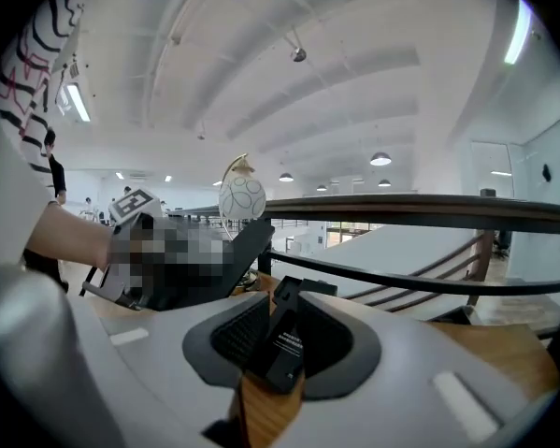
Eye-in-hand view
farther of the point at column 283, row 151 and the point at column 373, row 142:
point at column 283, row 151
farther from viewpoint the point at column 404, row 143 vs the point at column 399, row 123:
point at column 404, row 143
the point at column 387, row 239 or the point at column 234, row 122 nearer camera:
point at column 387, row 239
